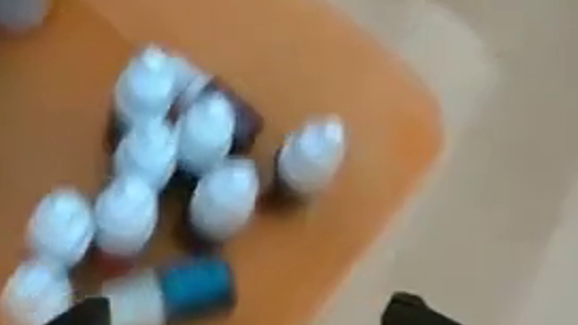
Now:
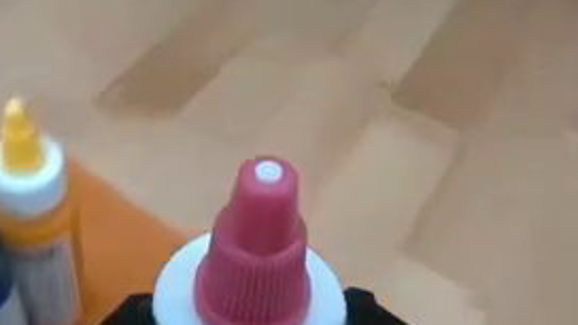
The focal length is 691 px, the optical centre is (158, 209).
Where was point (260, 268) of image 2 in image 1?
moved
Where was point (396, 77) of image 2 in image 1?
out of view
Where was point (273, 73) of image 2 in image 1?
out of view
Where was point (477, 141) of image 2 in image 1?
out of view
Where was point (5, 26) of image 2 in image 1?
out of view
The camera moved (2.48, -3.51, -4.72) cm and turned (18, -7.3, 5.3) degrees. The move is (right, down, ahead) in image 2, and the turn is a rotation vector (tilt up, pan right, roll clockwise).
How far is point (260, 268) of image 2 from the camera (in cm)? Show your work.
Same point in image 1: it moved, so can't triangulate
Depth by eye ≈ 8.3 cm
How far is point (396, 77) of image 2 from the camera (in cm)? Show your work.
Same point in image 1: out of view, so can't triangulate
Depth by eye ≈ 43.7 cm
